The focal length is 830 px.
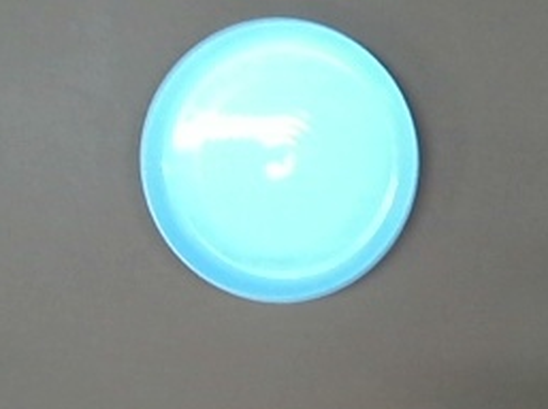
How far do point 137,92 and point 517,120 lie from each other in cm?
25.8

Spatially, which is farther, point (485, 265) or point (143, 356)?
point (143, 356)

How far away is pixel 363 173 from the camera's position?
1.827 feet

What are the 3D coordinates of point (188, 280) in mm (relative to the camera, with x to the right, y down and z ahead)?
(-60, 54, 583)

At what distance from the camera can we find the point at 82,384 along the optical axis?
59.7cm

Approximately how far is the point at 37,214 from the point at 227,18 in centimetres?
19.3

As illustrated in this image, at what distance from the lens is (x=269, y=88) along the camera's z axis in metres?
0.566

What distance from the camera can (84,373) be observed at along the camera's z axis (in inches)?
23.49

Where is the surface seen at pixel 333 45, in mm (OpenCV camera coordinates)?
(39, -103, 554)

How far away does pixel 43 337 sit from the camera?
0.600 metres

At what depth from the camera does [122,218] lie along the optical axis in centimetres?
58.8

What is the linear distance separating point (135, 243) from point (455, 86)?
24.5 cm

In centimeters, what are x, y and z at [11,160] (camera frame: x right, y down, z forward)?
(-18.8, -3.0, 60.0)

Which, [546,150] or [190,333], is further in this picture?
[190,333]

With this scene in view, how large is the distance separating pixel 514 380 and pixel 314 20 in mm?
278

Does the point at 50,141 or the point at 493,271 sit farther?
the point at 50,141

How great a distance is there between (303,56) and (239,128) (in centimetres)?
6.4

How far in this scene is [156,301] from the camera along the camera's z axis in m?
0.586

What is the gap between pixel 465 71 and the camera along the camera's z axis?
21.67 inches

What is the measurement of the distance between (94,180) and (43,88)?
0.242ft

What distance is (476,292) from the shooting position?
55.2 cm
